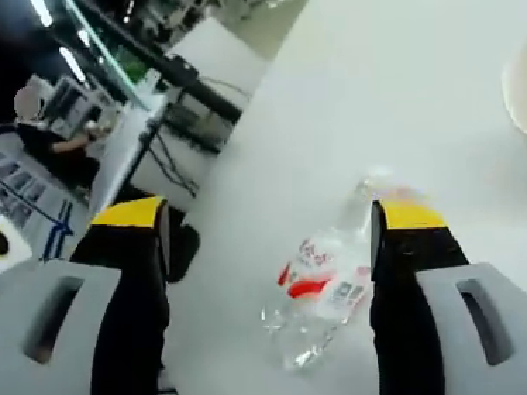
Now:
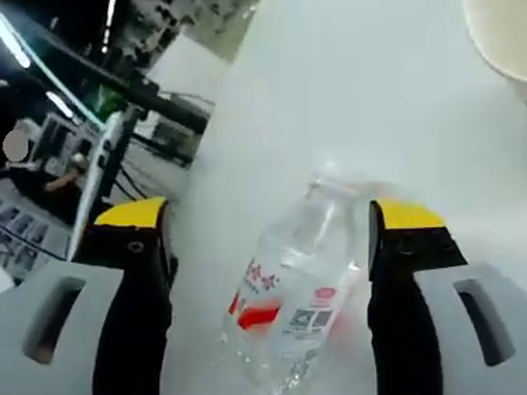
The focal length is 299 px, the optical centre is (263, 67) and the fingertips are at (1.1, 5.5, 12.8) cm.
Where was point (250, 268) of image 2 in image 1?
[302, 247]
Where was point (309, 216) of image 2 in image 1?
[349, 209]
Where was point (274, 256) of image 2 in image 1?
[327, 237]
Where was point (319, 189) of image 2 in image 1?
[365, 188]
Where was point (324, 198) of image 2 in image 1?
[368, 195]
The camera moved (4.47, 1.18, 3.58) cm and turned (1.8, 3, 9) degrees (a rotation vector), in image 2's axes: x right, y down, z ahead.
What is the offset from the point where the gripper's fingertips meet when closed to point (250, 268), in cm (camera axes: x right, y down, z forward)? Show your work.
In image 1: (302, 247)
Lens distortion: too large to triangulate
Estimated depth ≈ 13.8 cm
Right of the camera ≈ -0.8 cm
Down from the camera ≈ 11.2 cm
Offset = (right, down, depth) - fingertips = (-0.8, 11.2, 13.8) - (1.1, 5.5, 12.8) = (-1.9, 5.7, 1.0) cm
Between the fingers? no
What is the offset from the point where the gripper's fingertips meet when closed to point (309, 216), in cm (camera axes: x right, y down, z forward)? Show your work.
In image 1: (349, 209)
Lens distortion: too large to triangulate
Estimated depth ≈ 14.5 cm
Right of the camera ≈ 2.4 cm
Down from the camera ≈ 8.0 cm
Offset = (right, down, depth) - fingertips = (2.4, 8.0, 14.5) - (1.1, 5.5, 12.8) = (1.3, 2.5, 1.7) cm
Between the fingers? no
